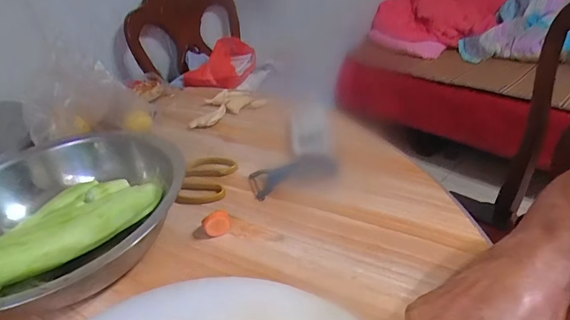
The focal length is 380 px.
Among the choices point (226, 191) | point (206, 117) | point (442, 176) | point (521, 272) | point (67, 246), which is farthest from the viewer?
point (442, 176)

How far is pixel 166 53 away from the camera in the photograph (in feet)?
3.928

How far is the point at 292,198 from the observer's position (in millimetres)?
565

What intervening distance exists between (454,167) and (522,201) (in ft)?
2.162

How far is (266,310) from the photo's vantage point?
385 millimetres

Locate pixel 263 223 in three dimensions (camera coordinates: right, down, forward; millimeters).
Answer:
(-31, 89, 533)

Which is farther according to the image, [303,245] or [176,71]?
[176,71]

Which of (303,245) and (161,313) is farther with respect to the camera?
(303,245)

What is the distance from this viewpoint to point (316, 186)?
59.4 centimetres

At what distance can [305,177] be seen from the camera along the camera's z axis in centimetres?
61.0

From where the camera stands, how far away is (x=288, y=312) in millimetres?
383

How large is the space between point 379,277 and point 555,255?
210 millimetres

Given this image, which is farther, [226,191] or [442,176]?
[442,176]

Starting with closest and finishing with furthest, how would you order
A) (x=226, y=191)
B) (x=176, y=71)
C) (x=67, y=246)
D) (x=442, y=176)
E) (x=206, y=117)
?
(x=67, y=246)
(x=226, y=191)
(x=206, y=117)
(x=176, y=71)
(x=442, y=176)

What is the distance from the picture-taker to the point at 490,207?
0.967 meters

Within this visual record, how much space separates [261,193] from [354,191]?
0.465 ft

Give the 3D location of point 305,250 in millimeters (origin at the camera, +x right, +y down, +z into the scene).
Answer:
(26, 117, 487)

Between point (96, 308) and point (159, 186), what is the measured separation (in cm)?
18.9

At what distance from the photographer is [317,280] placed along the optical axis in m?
0.448

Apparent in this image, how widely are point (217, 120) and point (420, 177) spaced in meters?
0.408

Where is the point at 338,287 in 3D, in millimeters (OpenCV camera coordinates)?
(61, 147, 434)

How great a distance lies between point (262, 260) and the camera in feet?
1.569

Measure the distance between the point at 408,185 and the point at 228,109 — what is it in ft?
1.370
